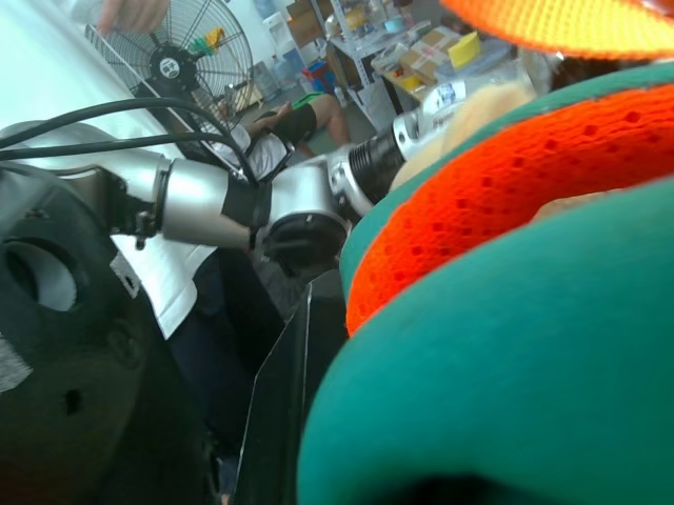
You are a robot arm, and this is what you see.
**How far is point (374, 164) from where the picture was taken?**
30.3 cm

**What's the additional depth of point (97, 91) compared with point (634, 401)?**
43.1 cm

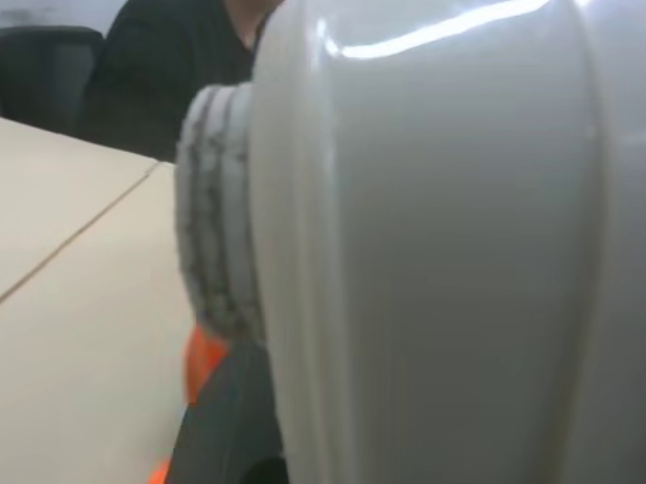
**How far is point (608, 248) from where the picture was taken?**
4.7 cm

